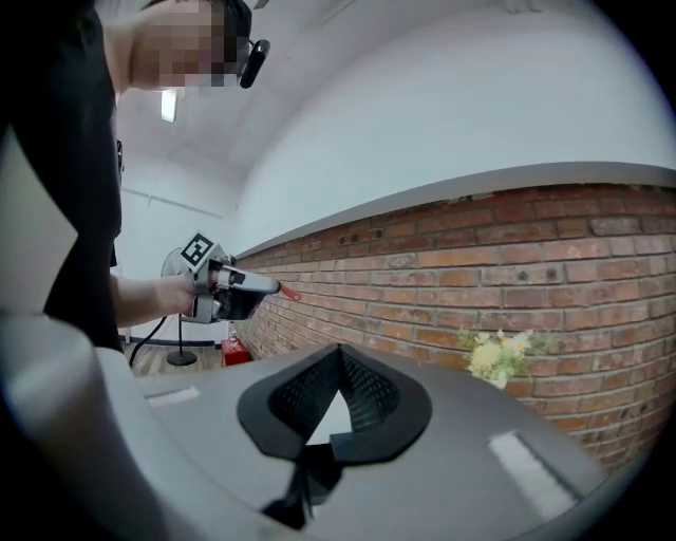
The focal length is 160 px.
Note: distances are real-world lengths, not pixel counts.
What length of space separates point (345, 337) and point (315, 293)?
0.936ft

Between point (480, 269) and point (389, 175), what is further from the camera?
point (389, 175)

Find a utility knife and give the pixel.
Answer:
(289, 296)

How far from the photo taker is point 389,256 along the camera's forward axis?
0.564m

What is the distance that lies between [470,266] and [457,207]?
19.0 centimetres

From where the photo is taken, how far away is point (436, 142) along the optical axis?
0.345 m

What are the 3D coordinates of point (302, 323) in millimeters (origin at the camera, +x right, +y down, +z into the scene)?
(-214, 311, 841)

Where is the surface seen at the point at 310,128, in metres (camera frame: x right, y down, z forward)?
(-0.240, -1.069, 0.983)

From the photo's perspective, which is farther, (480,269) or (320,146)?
(320,146)

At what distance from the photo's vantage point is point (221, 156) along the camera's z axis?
2122 mm

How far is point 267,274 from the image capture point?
129.5 cm

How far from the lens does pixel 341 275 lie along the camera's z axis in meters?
0.707

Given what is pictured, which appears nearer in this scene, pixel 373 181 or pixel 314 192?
pixel 373 181

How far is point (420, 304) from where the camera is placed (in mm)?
459

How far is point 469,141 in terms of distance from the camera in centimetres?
28.0

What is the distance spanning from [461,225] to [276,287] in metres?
0.521

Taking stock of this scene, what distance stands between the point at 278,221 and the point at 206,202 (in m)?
2.316

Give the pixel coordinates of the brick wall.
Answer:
(528, 264)

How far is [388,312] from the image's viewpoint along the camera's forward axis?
52.7 cm
